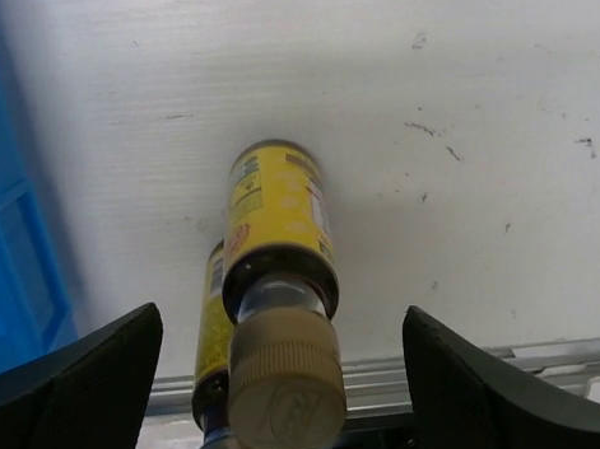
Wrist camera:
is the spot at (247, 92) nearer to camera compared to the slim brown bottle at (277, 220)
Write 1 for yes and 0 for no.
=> 0
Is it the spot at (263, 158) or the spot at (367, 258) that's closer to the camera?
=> the spot at (263, 158)
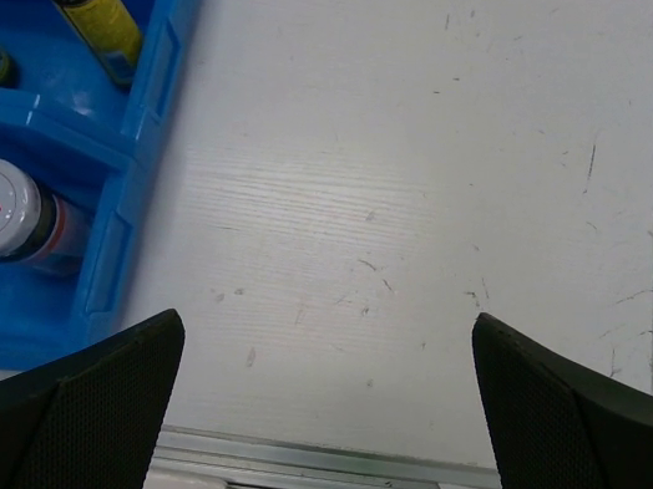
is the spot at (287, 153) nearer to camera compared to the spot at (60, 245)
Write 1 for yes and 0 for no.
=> 0
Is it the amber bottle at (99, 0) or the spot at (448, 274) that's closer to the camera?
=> the amber bottle at (99, 0)
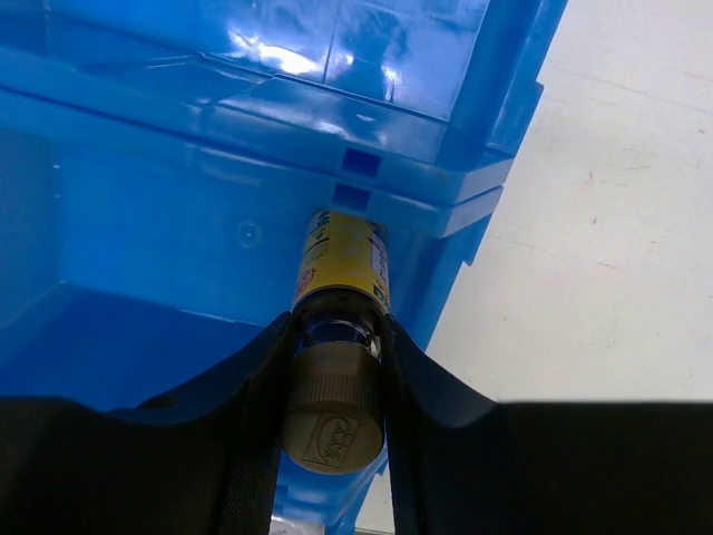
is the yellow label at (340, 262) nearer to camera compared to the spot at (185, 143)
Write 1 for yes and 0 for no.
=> 0
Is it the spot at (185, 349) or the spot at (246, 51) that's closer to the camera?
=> the spot at (246, 51)
